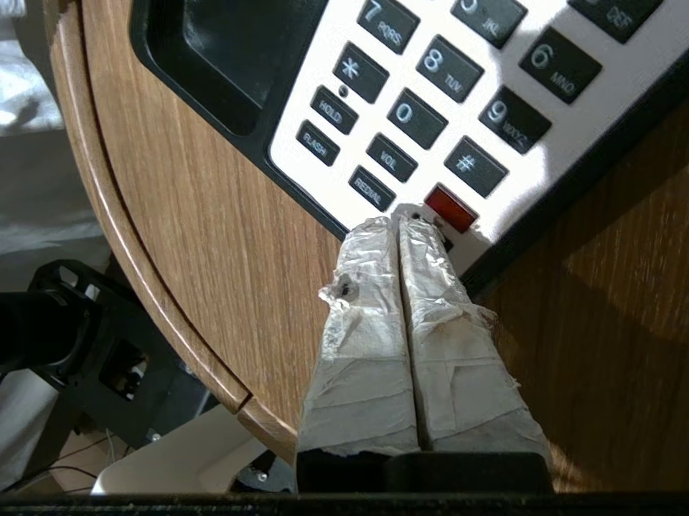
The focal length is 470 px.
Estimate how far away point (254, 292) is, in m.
0.223
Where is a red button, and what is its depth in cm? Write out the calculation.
Location: (451, 208)
Edge pixels: (432, 192), (469, 226)
Span in the image = √((469 - 432)² + (226 - 192)²) = 50 px
Physical span ≈ 1.4 cm
Distance from the camera = focal length · physical span / span in the image = 470 · 1.4 / 50 = 13.2 cm
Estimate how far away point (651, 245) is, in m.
0.141
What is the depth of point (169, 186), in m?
0.225
